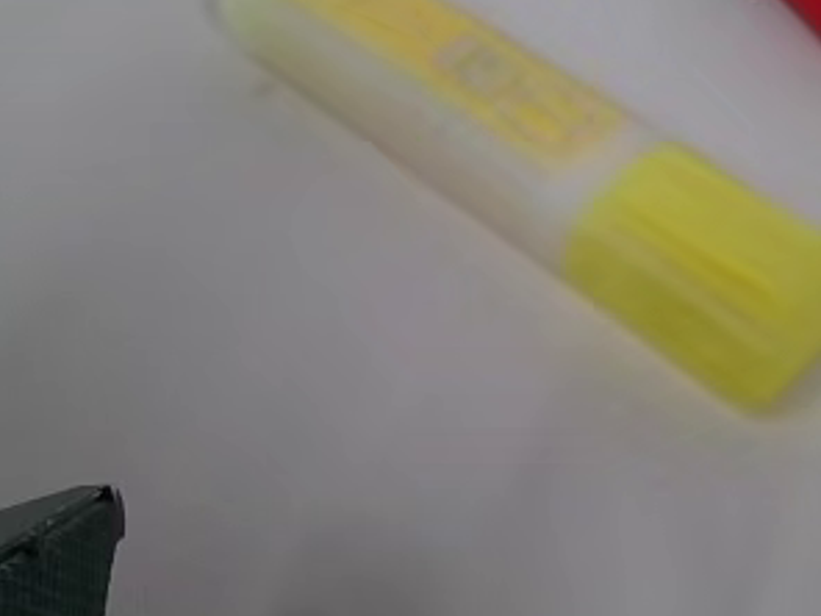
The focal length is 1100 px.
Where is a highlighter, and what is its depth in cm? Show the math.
Pixel: (545, 167)
Opposite edges: (497, 231), (592, 84)
Size in the image = sqrt((592 - 497)^2 + (231 - 84)^2) = 175 px
Real size: about 2.7 cm
Distance from the camera = focal length * real size / size in the image = 1100 * 2.7 / 175 = 17.0 cm
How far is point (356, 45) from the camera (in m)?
0.168
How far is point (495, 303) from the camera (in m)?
0.154
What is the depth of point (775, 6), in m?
0.197
